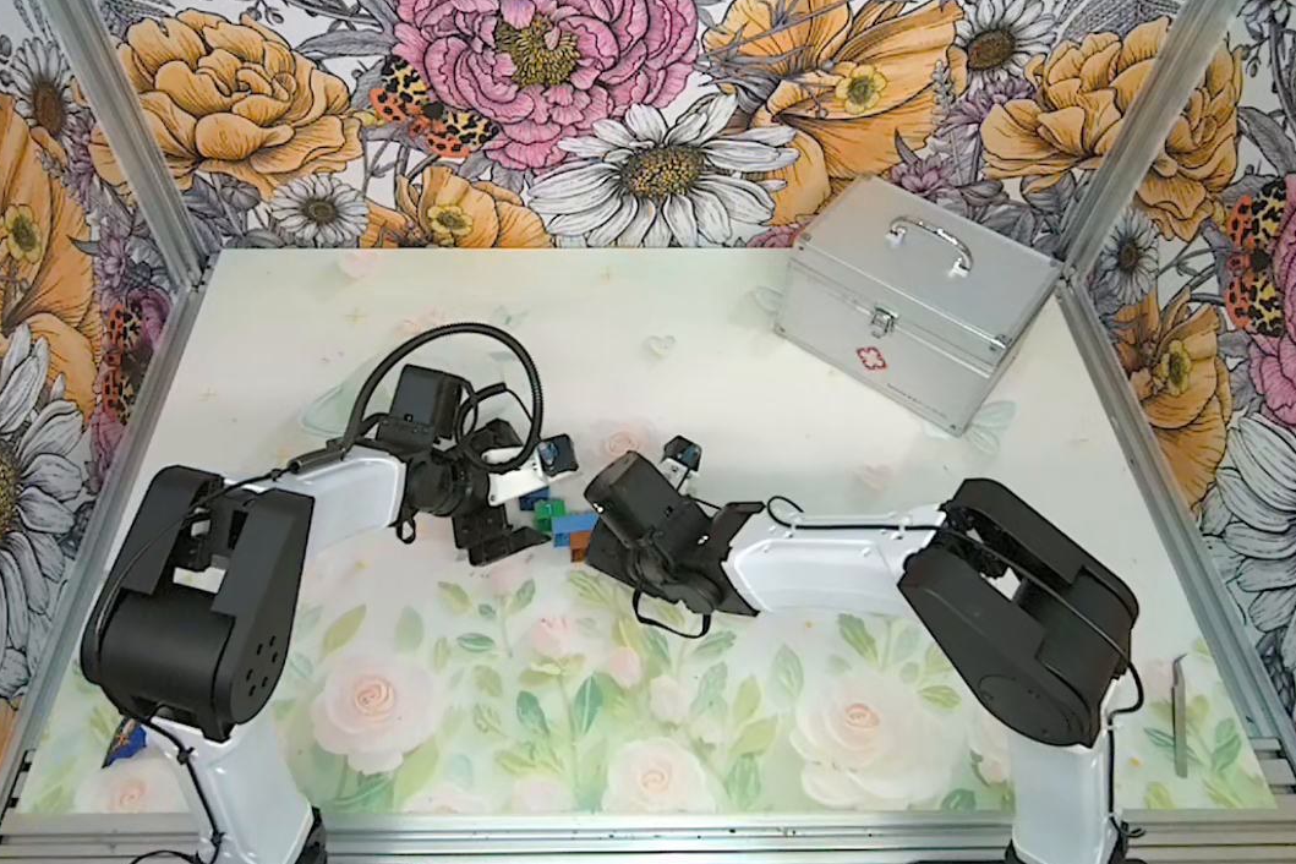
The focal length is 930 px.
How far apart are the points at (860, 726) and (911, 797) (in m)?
0.07
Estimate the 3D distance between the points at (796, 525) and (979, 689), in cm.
15.6
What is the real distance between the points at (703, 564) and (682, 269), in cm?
62.9
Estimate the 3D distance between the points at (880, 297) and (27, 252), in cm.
87.8
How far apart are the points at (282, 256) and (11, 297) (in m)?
0.39
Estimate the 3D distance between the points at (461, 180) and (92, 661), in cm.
78.9
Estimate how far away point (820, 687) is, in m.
0.88
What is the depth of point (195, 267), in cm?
125.1
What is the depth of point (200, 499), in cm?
52.7
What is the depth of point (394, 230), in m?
1.25
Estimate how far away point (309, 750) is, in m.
0.84
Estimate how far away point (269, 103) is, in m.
1.09
